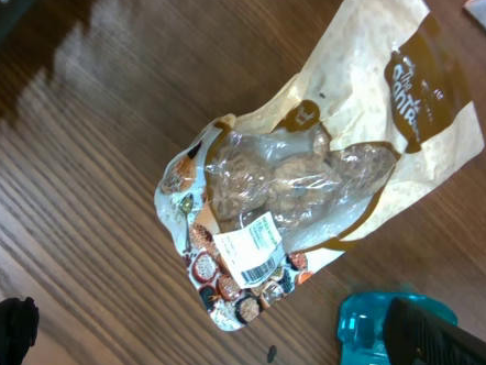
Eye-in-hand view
Which sideways direction should the gripper take to line up with the snack bag located at (296, 174)? right
camera frame: the location of the snack bag located at (296, 174) relative to the white barcode sticker located at (249, 245), as left/right, up/down, forward/back distances? Answer in mm. Use signs: + is right and down and forward. (+27, -43, -8)
